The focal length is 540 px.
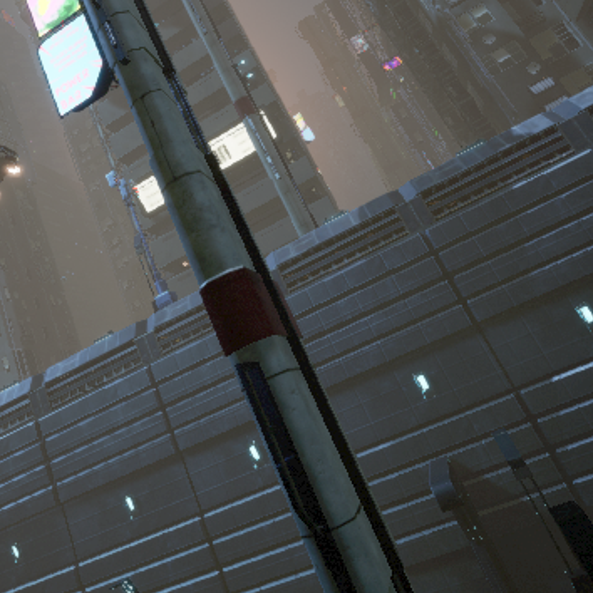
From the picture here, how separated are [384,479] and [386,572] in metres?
12.4

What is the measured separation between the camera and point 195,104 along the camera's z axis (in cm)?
3559

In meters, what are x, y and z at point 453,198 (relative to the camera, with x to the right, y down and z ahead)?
(5.50, -3.68, 20.41)

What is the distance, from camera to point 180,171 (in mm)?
8294

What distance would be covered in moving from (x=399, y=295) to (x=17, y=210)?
141ft

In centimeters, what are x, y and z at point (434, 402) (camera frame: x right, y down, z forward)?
(446, 346, 1975)

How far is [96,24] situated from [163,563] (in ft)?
63.6

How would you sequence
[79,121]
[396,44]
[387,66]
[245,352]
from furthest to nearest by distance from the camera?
[79,121] → [387,66] → [396,44] → [245,352]

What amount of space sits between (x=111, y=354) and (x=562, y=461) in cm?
1682

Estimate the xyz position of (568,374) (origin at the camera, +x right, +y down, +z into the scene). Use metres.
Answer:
(8.25, 2.27, 18.84)

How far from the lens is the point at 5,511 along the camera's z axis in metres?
22.8

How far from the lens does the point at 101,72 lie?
969 cm

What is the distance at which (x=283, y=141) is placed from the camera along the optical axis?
111 ft

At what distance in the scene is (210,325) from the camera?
72.9ft

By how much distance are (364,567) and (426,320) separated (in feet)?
43.6

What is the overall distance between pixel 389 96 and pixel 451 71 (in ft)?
91.9

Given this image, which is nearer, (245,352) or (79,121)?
(245,352)

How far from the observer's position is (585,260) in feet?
62.2

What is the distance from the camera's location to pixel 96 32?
9.11 meters

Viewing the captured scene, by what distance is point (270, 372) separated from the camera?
303 inches

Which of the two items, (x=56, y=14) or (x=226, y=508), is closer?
(x=56, y=14)

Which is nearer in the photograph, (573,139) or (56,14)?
(56,14)

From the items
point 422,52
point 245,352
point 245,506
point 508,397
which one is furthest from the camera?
point 422,52
